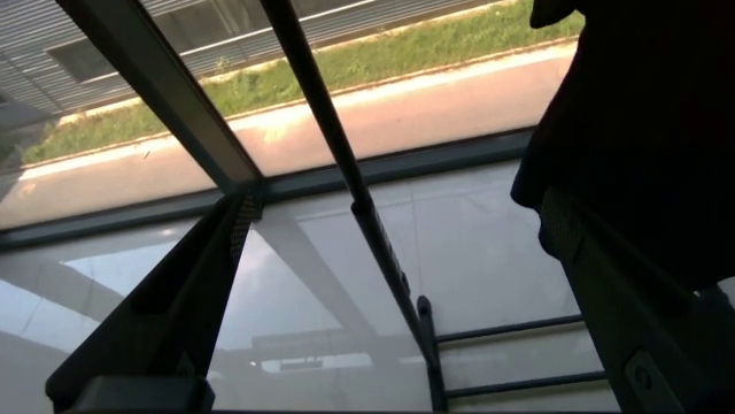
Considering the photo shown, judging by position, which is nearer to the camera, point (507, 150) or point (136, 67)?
point (136, 67)

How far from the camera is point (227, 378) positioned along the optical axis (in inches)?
36.86

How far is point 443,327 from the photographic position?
36.16 inches

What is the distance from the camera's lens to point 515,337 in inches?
34.27

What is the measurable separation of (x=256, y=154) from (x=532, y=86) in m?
0.91

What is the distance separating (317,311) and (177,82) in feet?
2.20

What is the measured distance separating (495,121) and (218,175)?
0.87 metres

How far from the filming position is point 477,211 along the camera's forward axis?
3.529ft

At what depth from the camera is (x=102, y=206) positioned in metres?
1.32

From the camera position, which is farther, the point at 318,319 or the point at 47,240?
the point at 47,240

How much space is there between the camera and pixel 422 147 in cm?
124.6

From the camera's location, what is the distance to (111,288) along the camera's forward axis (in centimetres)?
117.0

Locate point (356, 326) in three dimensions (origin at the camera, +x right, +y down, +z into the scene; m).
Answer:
(-0.023, 0.301, 0.955)

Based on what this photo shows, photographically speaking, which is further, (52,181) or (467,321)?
(52,181)

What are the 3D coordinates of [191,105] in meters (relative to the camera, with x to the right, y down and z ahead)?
(-0.442, -0.259, 0.949)

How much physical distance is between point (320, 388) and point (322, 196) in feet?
1.88

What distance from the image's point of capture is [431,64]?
45.54 inches

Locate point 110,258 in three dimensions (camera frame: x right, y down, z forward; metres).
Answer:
(-0.848, 0.169, 1.243)

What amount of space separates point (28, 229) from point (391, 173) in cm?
130.5

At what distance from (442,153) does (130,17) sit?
0.88 metres

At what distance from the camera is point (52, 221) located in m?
1.34
